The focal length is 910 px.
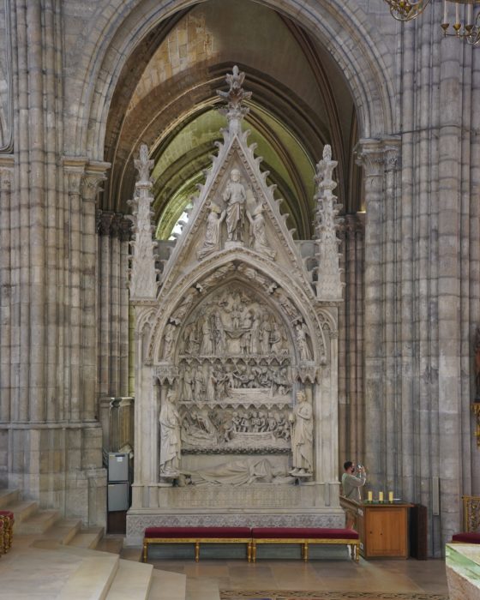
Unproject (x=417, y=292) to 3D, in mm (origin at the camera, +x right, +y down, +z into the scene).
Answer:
(2512, -103, 12891)

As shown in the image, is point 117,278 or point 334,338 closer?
point 334,338

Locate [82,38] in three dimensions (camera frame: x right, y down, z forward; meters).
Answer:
(-2.26, -3.77, 13.13)

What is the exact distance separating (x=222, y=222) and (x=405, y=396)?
358 centimetres

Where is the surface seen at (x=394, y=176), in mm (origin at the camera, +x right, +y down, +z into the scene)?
(2262, -1811, 13344)

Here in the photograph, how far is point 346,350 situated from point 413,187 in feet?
25.6

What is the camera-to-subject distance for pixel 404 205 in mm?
13109

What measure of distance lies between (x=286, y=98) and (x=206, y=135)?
6.18 metres

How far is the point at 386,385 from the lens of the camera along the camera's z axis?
13.2 meters

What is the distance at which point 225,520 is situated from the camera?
12.5 metres

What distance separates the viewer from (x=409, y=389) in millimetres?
12906

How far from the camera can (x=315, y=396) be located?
12844mm

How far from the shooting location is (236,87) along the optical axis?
13.0 m

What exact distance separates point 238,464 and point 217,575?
2219 mm

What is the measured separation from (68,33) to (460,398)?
24.9 feet

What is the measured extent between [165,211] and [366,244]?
16.8 m

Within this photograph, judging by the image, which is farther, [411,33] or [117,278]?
[117,278]

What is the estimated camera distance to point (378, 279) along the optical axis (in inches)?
528

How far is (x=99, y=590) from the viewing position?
833 cm

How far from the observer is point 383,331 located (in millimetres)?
13281
